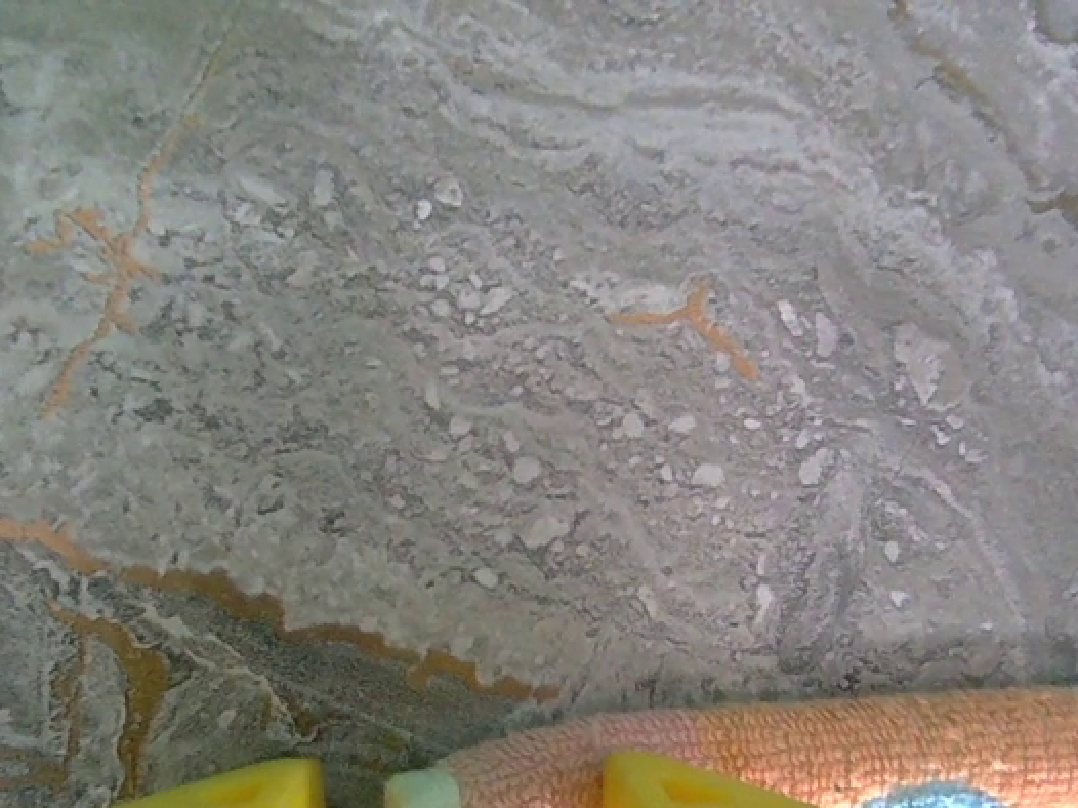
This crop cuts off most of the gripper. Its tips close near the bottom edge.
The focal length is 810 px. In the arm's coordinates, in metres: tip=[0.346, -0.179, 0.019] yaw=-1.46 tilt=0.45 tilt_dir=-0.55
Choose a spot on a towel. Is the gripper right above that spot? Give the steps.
Towel: at (982, 774)
Where the gripper would land: (459, 796)
Gap right in the picture: about 0.072 m
Gap up in the picture: about -0.005 m (as if seen from straight overhead; perspective puts the point's pixel above the landing spot)
Picture right, in the arm's axes = (cos(yaw), sin(yaw)) = (cos(-1.46), sin(-1.46)) = (0.111, -0.994)
Picture up, in the arm's axes = (-sin(yaw), cos(yaw)) = (0.994, 0.111)
Move = gap right * picture right + gap up * picture up = 0.072 * (0.111, -0.994) + (-0.005) * (0.994, 0.111) = (0.003, -0.072) m
Goal = tip + move = (0.346, -0.179) + (0.003, -0.072) = (0.349, -0.251) m
Length of the move = sqrt(0.003^2 + (-0.072)^2) = 0.072 m
Lined up (within 0.02 m)? 0.072 >= 0.02, so no
